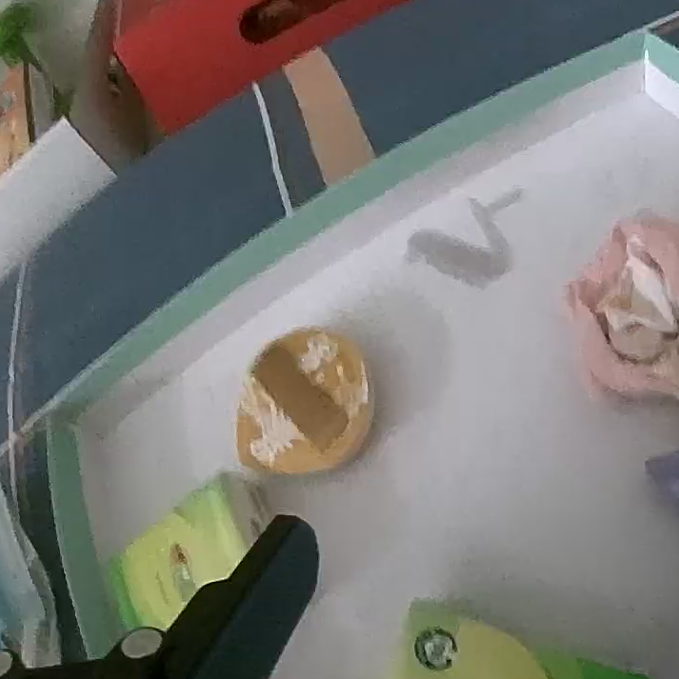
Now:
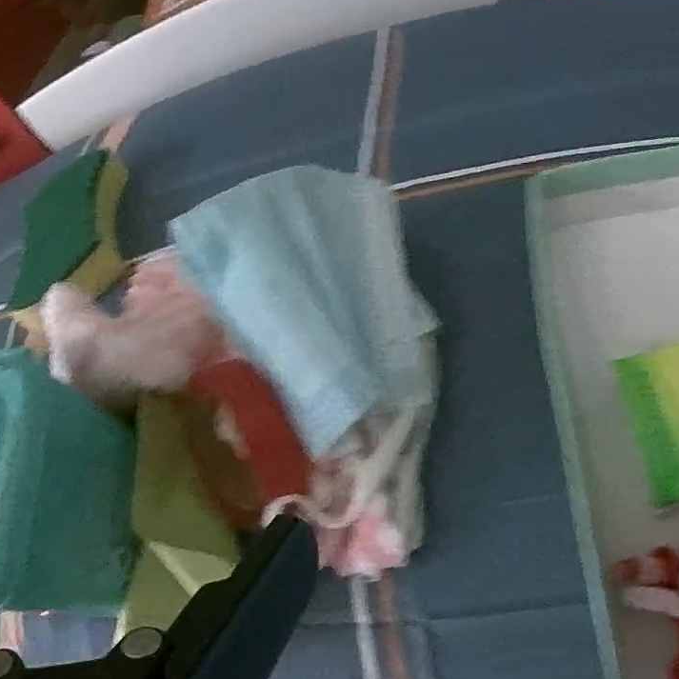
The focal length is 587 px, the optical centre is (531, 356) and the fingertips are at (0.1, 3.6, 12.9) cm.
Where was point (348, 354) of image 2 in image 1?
out of view
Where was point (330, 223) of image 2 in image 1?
out of view
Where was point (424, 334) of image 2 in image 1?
[30, 565]
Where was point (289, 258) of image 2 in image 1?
out of view
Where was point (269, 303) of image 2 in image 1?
out of view
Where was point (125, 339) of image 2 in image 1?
out of view
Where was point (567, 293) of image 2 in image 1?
[99, 504]
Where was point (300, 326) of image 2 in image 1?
out of view
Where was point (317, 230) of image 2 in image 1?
out of view
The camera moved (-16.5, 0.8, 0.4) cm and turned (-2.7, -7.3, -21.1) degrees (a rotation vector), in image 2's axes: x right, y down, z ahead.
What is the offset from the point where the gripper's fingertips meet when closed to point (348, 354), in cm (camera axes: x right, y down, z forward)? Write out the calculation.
Match in image 1: out of view, so can't triangulate
Estimated depth ≈ 16.2 cm
Right of the camera ≈ -5.2 cm
Down from the camera ≈ -0.1 cm
From the fingertips = (right, down, depth) − fingertips = (-5.2, -0.1, 16.2) − (0.1, 3.6, 12.9) = (-5.3, -3.7, 3.3) cm
Would closing now pinch that exact spot? no
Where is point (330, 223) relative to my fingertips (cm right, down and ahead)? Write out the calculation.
Match in image 1: out of view, so can't triangulate
Estimated depth ≈ 17.7 cm
Right of the camera ≈ -6.4 cm
Down from the camera ≈ -4.3 cm
From the fingertips = (right, down, depth) − fingertips = (-6.4, -4.3, 17.7) − (0.1, 3.6, 12.9) = (-6.5, -7.9, 4.8) cm
Would closing now pinch that exact spot? no
